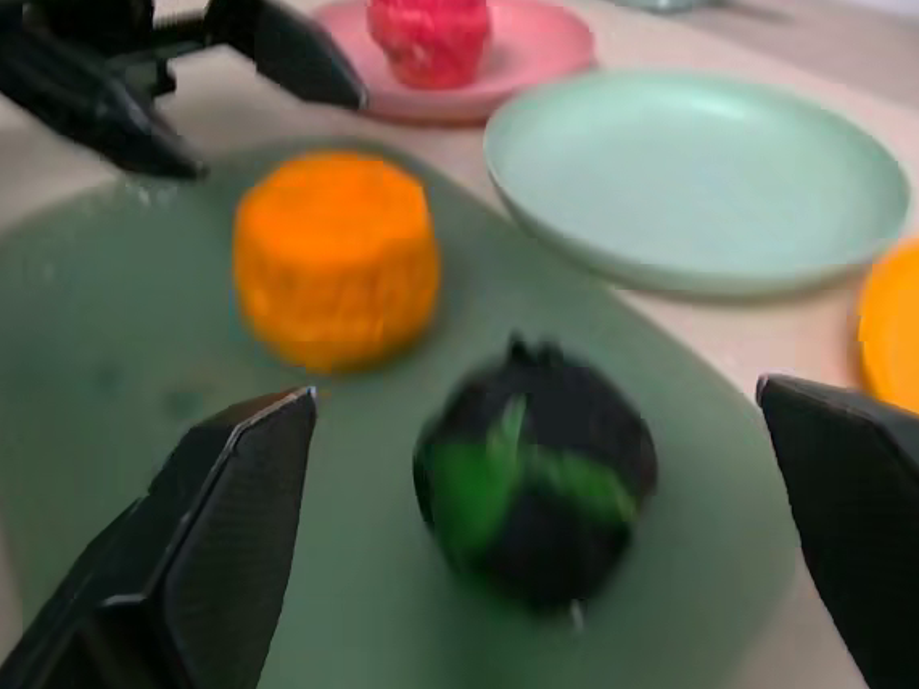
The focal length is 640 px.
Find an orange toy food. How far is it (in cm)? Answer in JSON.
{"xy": [337, 255], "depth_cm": 18.7}
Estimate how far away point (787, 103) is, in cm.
33.5
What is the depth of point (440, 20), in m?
0.36
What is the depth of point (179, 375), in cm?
22.0
